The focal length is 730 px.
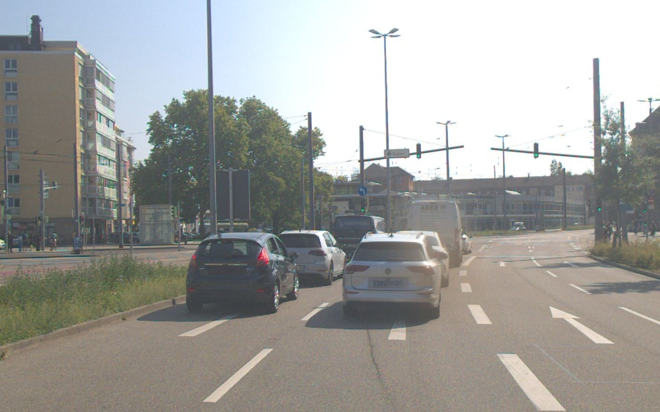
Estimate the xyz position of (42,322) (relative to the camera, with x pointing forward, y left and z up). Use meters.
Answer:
(9.90, 3.83, -1.49)

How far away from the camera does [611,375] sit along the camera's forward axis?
768cm

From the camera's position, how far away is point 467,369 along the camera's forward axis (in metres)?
8.02

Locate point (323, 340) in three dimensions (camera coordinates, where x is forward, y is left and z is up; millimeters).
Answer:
(10123, 90, -1780)

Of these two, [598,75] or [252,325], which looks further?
[598,75]

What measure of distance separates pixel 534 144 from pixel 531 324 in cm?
3259

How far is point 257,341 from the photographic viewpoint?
10.1 metres

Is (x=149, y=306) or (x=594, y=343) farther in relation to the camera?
(x=149, y=306)

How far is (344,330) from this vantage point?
11.1 metres

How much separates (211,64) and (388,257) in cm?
1210

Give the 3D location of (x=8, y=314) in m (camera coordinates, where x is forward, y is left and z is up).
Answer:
(9.49, 4.11, -1.32)

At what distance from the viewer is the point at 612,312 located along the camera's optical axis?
1353cm

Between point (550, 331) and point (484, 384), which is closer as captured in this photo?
point (484, 384)

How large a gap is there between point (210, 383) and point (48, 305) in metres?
4.03

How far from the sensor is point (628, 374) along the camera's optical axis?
25.4 ft

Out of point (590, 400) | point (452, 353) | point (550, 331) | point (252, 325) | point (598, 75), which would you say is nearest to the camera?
point (590, 400)

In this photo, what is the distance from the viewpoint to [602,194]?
34.0 meters

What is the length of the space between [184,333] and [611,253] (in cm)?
2610

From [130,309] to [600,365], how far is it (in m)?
8.19

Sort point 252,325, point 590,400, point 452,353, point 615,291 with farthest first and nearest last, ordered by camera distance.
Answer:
point 615,291, point 252,325, point 452,353, point 590,400

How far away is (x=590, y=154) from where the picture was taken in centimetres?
3567

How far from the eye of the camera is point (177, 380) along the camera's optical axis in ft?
24.1

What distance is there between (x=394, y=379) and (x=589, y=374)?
2.16m
